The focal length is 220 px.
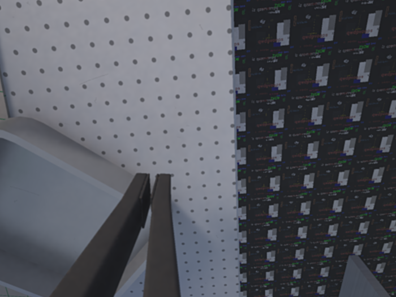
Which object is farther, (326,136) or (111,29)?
(326,136)

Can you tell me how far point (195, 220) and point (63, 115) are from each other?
13.5 centimetres

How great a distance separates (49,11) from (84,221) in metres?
0.156

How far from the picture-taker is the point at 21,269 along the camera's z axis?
0.663ft

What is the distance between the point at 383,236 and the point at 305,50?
3.560 ft

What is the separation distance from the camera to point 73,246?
0.204 meters

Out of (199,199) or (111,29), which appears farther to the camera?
(199,199)

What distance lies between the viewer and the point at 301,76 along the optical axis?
33.70 inches

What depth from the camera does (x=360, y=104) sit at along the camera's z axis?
90.2cm

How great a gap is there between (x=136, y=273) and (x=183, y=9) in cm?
19.9

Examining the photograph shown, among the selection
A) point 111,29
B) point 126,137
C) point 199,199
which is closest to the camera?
point 111,29

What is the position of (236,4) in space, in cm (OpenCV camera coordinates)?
(13.1, -49.1, 75.9)

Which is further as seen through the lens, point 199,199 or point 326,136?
point 326,136

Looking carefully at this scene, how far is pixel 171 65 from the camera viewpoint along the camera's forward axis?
148 mm

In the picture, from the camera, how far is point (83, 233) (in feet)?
0.650

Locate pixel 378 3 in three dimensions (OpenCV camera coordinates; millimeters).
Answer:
(615, -495, 762)

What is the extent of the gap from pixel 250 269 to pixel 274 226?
336 mm

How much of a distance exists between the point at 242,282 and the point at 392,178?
962mm

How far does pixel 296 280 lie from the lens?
1323 millimetres

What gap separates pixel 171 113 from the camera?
0.161 meters

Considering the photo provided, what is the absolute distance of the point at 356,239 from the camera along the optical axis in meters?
1.194

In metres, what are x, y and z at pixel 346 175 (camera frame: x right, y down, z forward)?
(0.688, 0.126, 1.035)

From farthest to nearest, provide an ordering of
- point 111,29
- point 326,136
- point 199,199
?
point 326,136 > point 199,199 > point 111,29
